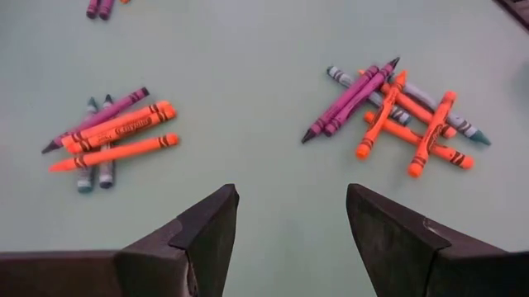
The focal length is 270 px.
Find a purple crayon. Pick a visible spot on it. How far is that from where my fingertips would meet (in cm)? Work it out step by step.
Where the fingertips would meet: at (291, 197), depth ~ 11.0 cm
Purple crayon: at (103, 115), depth ~ 22.2 cm
Forward = object depth - fingertip depth = 22.2 - 11.0 = 11.2 cm
Right of the fingertips ~ -14.6 cm
Down from the fingertips ~ -4.8 cm
Distance = sqrt(forward**2 + right**2 + down**2) = sqrt(11.2**2 + (-14.6)**2 + (-4.8)**2) = 19.0 cm
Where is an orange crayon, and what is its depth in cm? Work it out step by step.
Location: (120, 152)
Edge pixels: (49, 170), (178, 137)
Span in the image = sqrt((178 - 49)**2 + (170 - 137)**2) = 133 px
True span ~ 9.8 cm
Distance = focal length * true span / span in the image = 270 * 9.8 / 133 = 19.9 cm
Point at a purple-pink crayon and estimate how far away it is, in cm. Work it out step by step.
Location: (316, 128)
Edge pixels: (302, 143), (376, 66)
Span in the image = sqrt((376 - 302)**2 + (143 - 66)**2) = 107 px
True span ~ 9.3 cm
Distance = focal length * true span / span in the image = 270 * 9.3 / 107 = 23.5 cm
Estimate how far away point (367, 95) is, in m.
0.220
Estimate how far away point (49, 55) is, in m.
0.281
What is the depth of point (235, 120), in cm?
23.6
